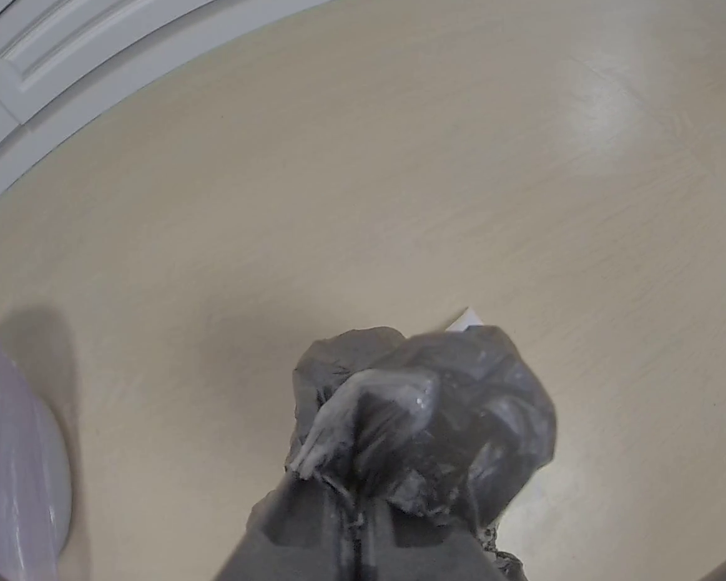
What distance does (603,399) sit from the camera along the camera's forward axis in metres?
0.175

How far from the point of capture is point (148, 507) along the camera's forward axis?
0.190 m

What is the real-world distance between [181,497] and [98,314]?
193mm

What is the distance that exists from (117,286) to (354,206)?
0.801ft

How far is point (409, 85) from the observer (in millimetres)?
309

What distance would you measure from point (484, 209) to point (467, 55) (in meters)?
0.234

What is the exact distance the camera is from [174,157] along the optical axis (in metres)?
0.330

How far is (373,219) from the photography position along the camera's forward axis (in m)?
0.250

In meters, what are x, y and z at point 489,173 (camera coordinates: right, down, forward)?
(0.107, -0.096, 0.250)

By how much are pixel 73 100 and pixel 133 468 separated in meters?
0.610

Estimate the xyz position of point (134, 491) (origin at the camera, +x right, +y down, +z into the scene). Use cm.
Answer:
(-17.2, 15.9, 19.5)

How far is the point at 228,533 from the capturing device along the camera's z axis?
17.9cm

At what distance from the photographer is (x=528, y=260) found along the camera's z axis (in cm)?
21.8

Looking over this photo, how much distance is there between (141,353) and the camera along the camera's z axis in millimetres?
238

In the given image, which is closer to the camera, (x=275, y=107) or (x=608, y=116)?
(x=608, y=116)

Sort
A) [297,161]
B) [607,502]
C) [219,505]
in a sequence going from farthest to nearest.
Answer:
[297,161] → [219,505] → [607,502]

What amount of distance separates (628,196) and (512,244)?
124 mm

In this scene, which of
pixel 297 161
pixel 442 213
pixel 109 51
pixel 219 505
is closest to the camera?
pixel 219 505

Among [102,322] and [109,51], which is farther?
[109,51]

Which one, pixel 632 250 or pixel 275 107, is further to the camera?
pixel 275 107

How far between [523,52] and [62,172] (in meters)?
0.717

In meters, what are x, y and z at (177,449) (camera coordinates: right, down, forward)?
(-0.132, 0.119, 0.204)

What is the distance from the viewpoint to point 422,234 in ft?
0.782
